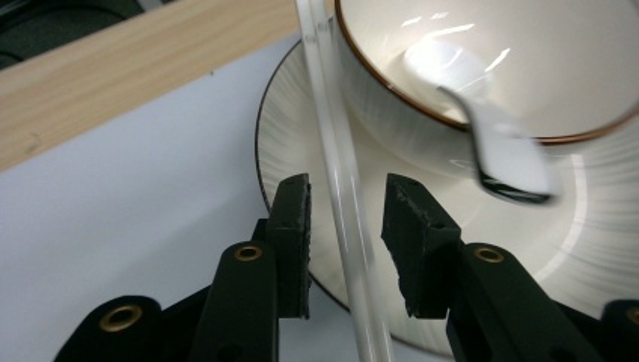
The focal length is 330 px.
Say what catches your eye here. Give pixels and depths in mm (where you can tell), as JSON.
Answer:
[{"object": "clear thin rod", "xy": [342, 187]}, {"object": "metal spoon", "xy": [498, 142], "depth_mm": 76}, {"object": "wooden strip", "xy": [113, 83], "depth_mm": 214}]

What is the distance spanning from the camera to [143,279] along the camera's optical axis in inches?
5.71

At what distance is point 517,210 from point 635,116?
6.7 cm

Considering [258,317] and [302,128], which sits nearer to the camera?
[258,317]

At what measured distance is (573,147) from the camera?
0.100 meters

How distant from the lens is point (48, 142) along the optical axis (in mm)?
194

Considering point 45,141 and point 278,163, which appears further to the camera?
point 45,141

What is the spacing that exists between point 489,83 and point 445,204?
6.0 cm

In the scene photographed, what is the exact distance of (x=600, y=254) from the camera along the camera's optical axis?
0.138m

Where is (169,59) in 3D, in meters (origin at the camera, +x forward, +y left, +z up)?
(0.224, 0.102, 0.083)

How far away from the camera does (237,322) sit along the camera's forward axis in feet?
0.169

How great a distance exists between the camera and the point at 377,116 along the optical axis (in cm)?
11.4

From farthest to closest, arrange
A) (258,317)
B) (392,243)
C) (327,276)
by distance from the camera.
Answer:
1. (327,276)
2. (392,243)
3. (258,317)

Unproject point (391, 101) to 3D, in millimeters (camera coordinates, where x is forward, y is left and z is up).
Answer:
(102, -23, 25)

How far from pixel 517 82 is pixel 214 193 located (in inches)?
5.98

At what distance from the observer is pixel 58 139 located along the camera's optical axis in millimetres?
195

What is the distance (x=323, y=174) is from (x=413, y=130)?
0.207 ft

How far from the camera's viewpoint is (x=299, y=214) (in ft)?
0.253
